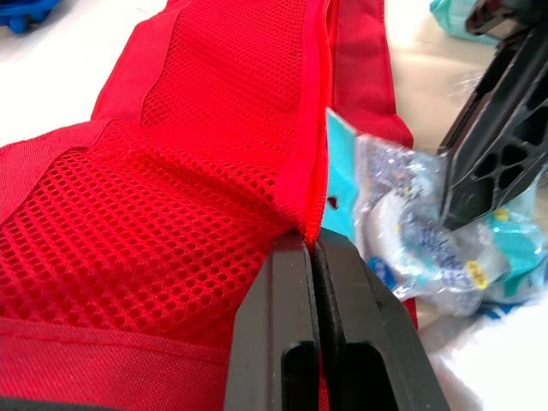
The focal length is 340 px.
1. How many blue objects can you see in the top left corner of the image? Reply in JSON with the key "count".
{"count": 1}
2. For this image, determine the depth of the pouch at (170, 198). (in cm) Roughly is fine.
12
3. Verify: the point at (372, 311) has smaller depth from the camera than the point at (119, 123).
Yes
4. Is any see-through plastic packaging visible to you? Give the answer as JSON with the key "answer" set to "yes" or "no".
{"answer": "yes"}
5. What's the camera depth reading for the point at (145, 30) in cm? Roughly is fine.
21
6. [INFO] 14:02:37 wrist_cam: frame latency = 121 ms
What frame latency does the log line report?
121 ms
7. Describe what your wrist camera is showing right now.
A red mesh item with solid red fabric edging fills much of the view, and the black gripper jaws at the bottom are closed on its edge. To the right, another black gripper-like part is by some clear and teal plastic packaging. The surface underneath is pale, and a bit of something blue shows in the top left corner.
